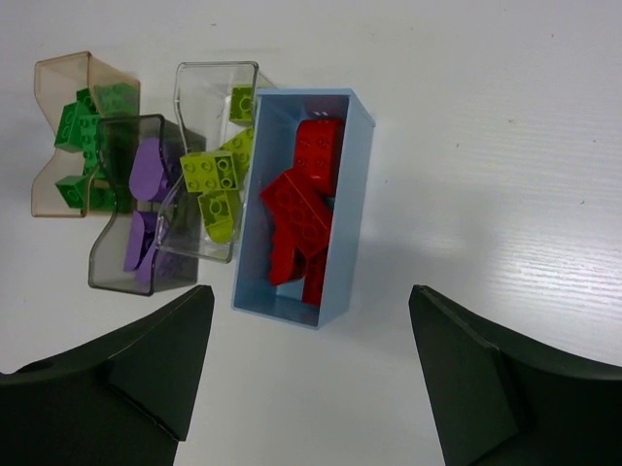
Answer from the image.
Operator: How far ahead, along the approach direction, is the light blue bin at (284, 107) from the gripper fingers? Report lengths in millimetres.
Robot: The light blue bin at (284, 107) lies ahead of the gripper tips, along the gripper axis, by 195mm.
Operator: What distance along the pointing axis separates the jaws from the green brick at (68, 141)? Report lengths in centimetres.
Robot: The forward distance from the fingertips along the gripper's axis to the green brick at (68, 141) is 25.2cm.
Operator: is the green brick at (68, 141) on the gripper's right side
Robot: no
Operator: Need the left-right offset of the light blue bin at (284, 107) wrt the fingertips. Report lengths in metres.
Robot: The horizontal offset in the image from the tool tip to the light blue bin at (284, 107) is 0.022m left.
